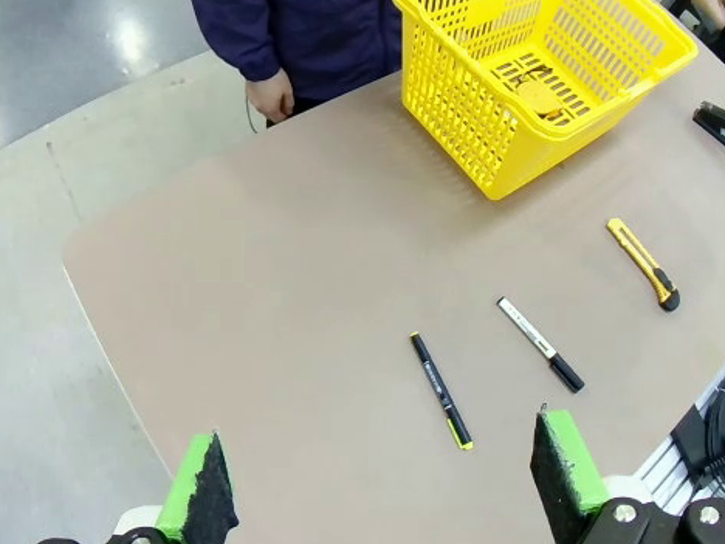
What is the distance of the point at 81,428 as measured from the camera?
4.265 feet

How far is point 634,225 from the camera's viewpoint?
2.313 ft

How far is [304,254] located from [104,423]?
1.01 meters

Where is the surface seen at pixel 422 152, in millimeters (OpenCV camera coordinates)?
(76, -151, 699)

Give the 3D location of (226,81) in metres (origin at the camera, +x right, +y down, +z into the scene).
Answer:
(-0.473, -0.669, 1.851)

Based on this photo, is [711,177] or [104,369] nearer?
[711,177]

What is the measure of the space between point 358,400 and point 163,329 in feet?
0.71

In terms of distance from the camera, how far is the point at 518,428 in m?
0.57

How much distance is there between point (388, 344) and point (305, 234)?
0.507ft

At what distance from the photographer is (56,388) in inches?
52.42

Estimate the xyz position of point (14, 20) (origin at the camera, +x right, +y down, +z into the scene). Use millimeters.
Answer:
(-1468, -1064, 1885)

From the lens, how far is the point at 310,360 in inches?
22.43

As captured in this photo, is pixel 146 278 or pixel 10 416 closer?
pixel 146 278

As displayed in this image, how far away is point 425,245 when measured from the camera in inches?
25.38

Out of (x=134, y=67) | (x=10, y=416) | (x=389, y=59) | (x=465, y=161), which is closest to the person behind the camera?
(x=465, y=161)

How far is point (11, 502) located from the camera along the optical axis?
1.18 meters

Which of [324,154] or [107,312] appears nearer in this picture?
[107,312]

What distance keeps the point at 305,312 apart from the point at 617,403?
373mm

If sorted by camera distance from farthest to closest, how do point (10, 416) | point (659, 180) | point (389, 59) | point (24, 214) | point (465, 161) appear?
point (24, 214) → point (10, 416) → point (389, 59) → point (659, 180) → point (465, 161)

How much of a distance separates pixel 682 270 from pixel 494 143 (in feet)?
1.13

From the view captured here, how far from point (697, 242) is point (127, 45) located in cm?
198.0

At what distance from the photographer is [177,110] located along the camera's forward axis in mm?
1775

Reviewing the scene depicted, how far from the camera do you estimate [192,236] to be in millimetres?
609
